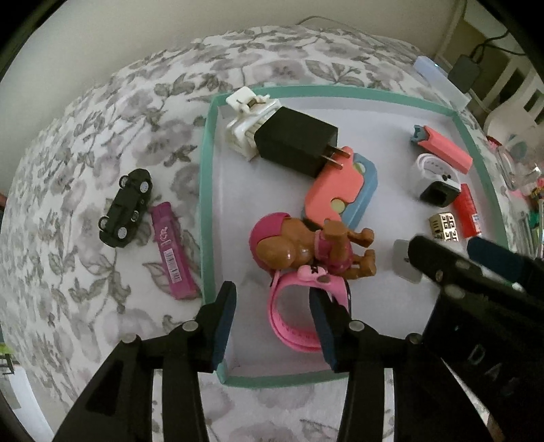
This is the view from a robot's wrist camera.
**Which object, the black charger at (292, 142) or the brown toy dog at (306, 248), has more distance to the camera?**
I think the black charger.

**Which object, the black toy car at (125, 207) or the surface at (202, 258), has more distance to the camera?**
I think the black toy car at (125, 207).

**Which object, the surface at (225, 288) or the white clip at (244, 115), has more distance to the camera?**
I think the white clip at (244, 115).

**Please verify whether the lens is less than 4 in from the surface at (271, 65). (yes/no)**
no

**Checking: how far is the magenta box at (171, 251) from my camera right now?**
Approximately 15.0 cm.

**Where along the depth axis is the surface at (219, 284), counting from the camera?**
Approximately 14.7 cm.

